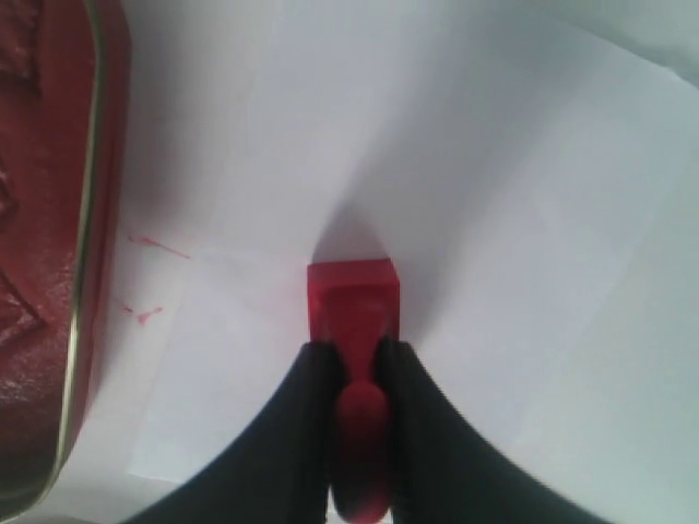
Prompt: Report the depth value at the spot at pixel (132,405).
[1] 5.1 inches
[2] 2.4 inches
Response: [1]

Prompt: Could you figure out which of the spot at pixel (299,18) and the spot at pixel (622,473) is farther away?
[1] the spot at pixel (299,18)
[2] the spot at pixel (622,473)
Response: [2]

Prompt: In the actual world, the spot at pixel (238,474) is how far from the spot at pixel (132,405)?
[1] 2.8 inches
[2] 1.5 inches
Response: [1]

